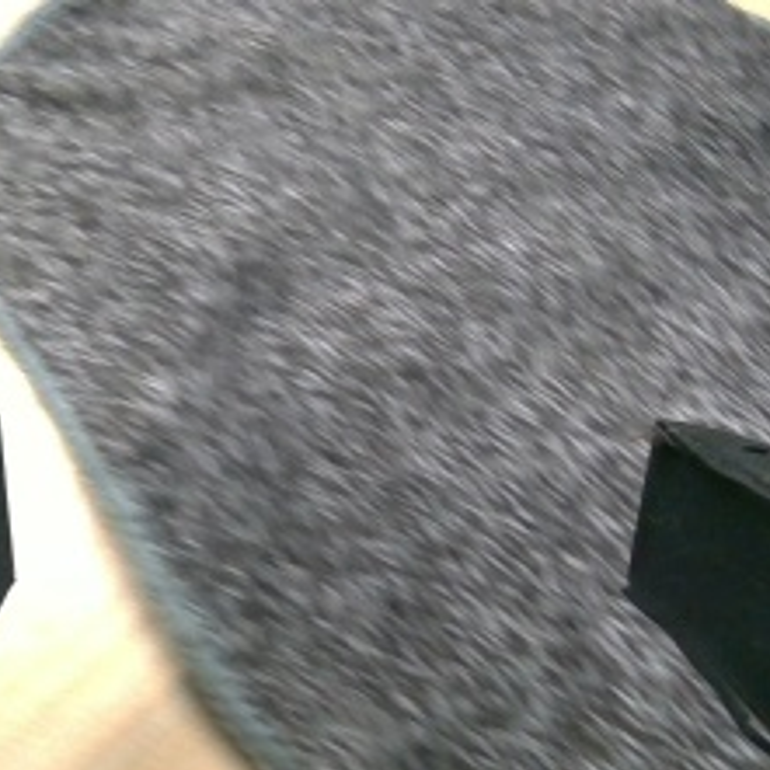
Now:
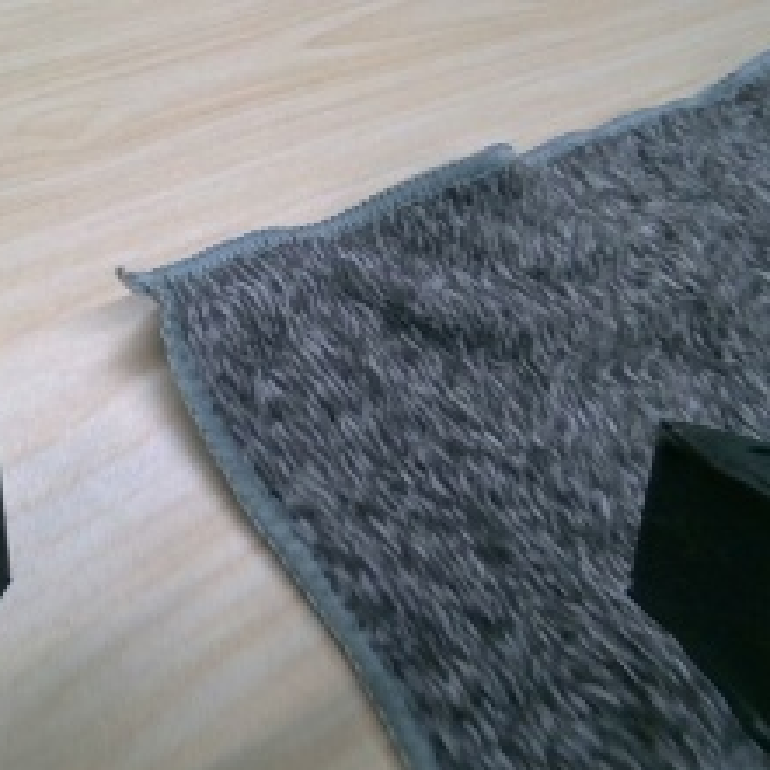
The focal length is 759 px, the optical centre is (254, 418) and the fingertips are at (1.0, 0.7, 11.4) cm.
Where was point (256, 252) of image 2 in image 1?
out of view
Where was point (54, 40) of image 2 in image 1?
out of view
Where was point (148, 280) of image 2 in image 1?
out of view
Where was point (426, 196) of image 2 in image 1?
[49, 12]
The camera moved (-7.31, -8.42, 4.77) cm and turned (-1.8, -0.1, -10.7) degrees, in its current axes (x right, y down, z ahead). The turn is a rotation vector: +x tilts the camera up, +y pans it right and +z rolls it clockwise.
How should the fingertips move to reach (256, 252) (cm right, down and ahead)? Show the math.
Same point in image 1: out of view, so can't triangulate
Estimated depth ~ 16.2 cm
Right of the camera = (x - centre x) * depth / focal length = (256 - 254) * 16.2 / 759 = 0.0 cm
Down from the camera = (y - centre y) * depth / focal length = (252 - 418) * 16.2 / 759 = -3.5 cm
Offset = (right, down, depth) - fingertips = (0.0, -3.5, 16.2) - (1.0, 0.7, 11.4) = (-1.0, -4.2, 4.8) cm
Between the fingers? no
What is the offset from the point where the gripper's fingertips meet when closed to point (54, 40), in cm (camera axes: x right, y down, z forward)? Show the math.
Same point in image 1: out of view, so can't triangulate
Estimated depth ~ 19.6 cm
Right of the camera = (x - centre x) * depth / focal length = (54 - 254) * 19.6 / 759 = -5.2 cm
Down from the camera = (y - centre y) * depth / focal length = (40 - 418) * 19.6 / 759 = -9.8 cm
Offset = (right, down, depth) - fingertips = (-5.2, -9.8, 19.6) - (1.0, 0.7, 11.4) = (-6.2, -10.5, 8.2) cm
Between the fingers? no
